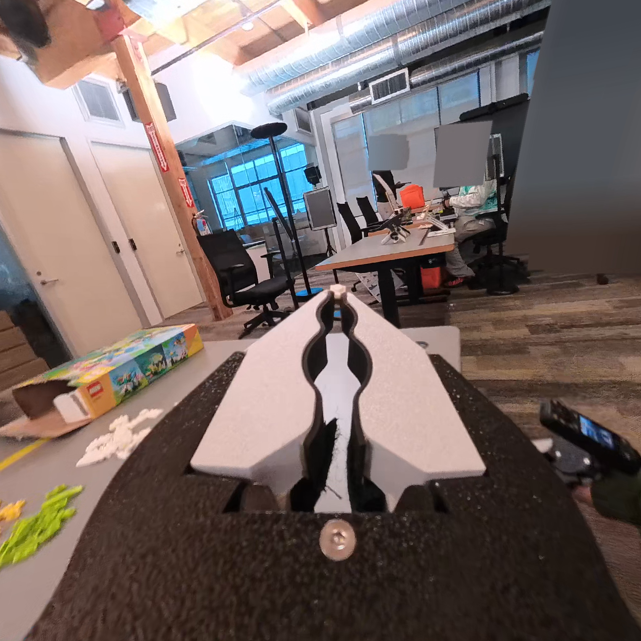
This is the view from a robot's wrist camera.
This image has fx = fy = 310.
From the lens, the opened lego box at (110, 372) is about 53 cm away.
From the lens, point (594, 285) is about 225 cm away.
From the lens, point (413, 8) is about 350 cm away.
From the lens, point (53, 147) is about 367 cm away.
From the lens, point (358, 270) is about 173 cm away.
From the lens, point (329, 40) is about 385 cm away.
